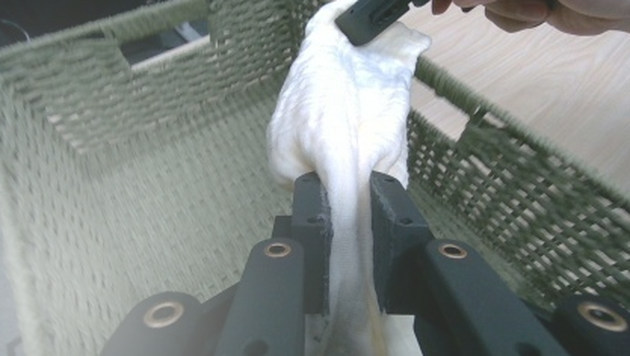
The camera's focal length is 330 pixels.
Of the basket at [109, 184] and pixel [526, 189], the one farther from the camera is the basket at [109, 184].
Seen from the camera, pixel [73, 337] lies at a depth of 6 inches.
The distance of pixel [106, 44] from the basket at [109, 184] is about 5 inches.
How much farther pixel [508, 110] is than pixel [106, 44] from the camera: 4 inches.
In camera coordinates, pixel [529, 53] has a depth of 17 inches.
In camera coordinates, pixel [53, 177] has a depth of 9 inches.
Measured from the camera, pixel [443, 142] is 10 inches away.
